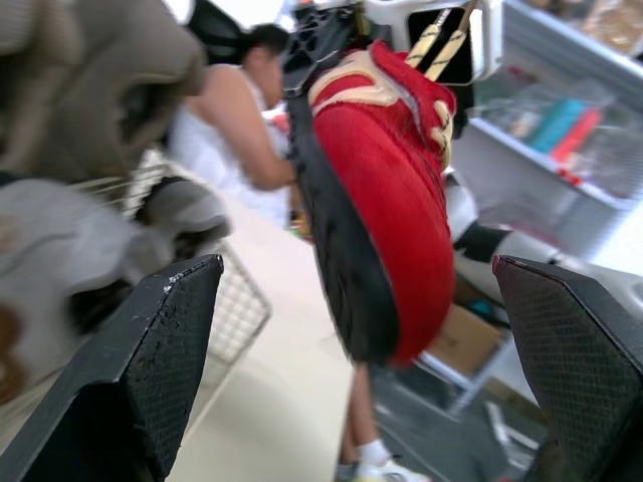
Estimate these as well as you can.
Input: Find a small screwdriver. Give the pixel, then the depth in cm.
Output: Not in this picture
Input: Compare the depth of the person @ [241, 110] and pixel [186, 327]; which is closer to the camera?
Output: pixel [186, 327]
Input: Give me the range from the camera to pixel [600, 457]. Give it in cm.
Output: 6.4
